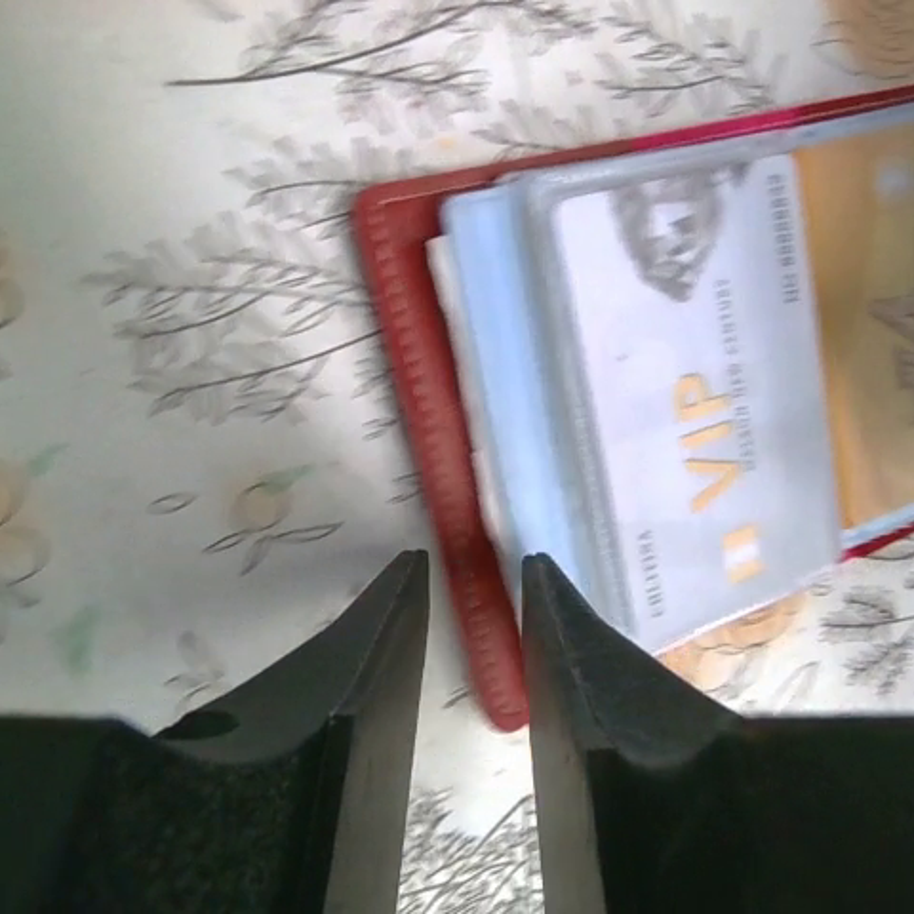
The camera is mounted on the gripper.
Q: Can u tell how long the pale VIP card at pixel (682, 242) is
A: Roughly 87 mm
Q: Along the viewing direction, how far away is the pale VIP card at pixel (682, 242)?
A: Roughly 153 mm
